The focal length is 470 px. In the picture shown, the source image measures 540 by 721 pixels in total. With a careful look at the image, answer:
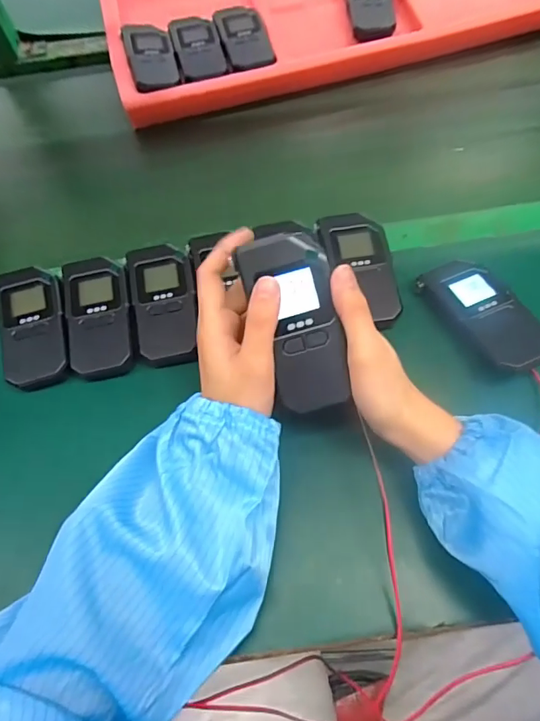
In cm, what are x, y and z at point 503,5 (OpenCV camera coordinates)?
(29.8, -45.3, 60.5)

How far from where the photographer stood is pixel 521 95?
2.562 feet

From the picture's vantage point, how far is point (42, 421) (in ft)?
1.626

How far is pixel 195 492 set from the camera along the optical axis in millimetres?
303

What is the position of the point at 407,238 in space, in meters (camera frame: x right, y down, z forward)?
(0.135, -0.120, 0.464)

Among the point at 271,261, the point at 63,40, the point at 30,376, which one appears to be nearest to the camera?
the point at 271,261

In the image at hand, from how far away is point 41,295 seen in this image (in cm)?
42.6

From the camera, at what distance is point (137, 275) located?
16.79 inches

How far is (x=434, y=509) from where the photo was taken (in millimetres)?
312

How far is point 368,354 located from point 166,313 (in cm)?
19.4

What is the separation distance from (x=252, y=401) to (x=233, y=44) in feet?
1.614

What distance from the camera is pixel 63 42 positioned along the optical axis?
24.52 inches

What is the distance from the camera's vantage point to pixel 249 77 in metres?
0.569

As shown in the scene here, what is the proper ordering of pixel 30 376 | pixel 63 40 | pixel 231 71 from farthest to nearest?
pixel 63 40 > pixel 231 71 > pixel 30 376

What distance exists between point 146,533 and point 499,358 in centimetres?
28.7

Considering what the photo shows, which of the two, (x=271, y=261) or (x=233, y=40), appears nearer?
(x=271, y=261)

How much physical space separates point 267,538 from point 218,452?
63 mm

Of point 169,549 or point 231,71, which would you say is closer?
point 169,549

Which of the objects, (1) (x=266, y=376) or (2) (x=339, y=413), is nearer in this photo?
(1) (x=266, y=376)

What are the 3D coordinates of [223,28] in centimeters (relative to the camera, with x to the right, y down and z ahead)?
(-5.8, -41.0, 58.5)

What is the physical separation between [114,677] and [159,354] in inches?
9.12

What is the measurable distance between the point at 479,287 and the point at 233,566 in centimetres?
29.7

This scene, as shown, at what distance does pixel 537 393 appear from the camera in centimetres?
37.3
